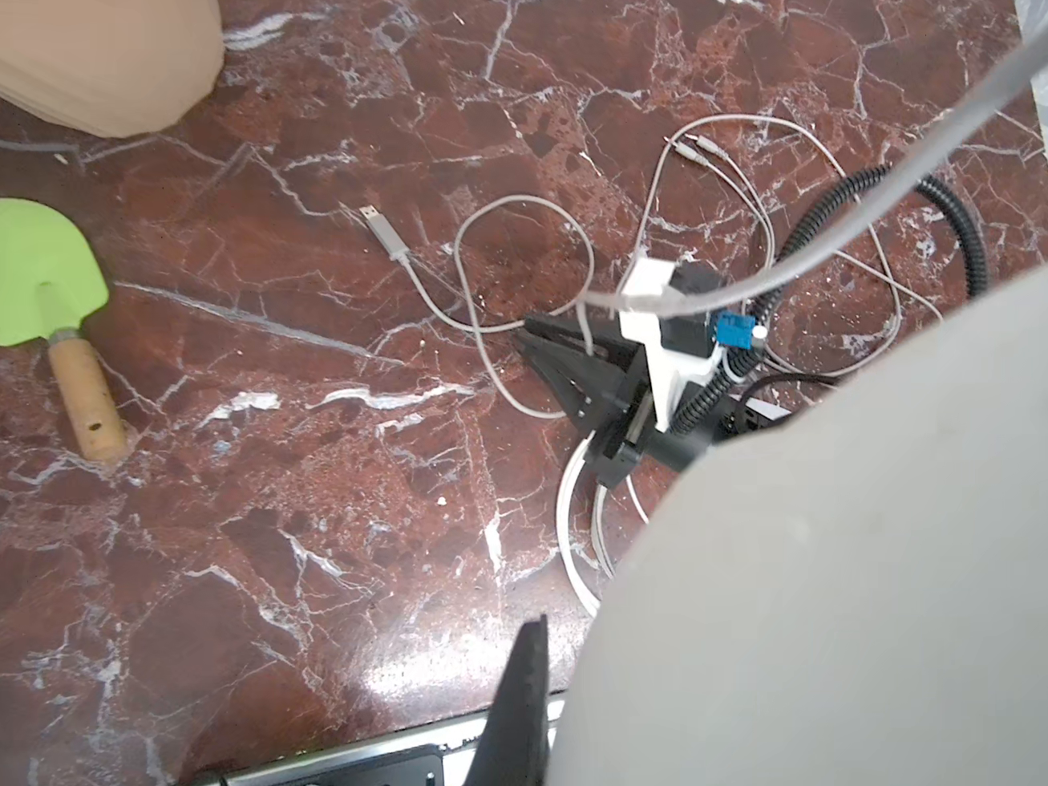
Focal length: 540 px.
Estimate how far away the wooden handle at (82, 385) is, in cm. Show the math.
Physical size ≈ 8.7 cm
Endpoints: (66, 337), (110, 462)
Size in pixels = √((110 - 66)² + (462 - 337)²) = 133 px
Depth = focal length × physical size / size in pixels = 540 × 8.7 / 133 = 35.3 cm
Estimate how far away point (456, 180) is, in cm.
47.0
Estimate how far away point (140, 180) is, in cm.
40.6
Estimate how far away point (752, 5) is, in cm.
58.1
